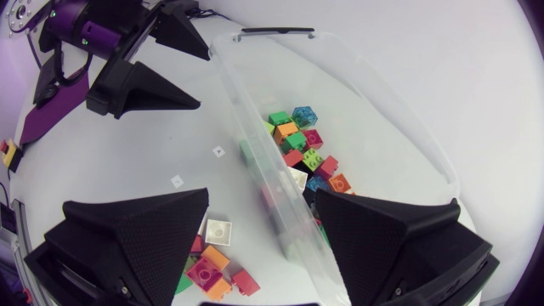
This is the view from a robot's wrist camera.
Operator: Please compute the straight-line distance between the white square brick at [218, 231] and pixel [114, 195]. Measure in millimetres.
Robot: 190
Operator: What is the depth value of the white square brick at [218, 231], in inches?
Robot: 8.8
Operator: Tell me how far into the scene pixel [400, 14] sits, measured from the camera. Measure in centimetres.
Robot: 27.0
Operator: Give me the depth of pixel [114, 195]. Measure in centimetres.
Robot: 23.8
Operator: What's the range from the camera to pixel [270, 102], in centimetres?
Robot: 39.4
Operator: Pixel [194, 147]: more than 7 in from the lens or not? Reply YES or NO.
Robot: YES
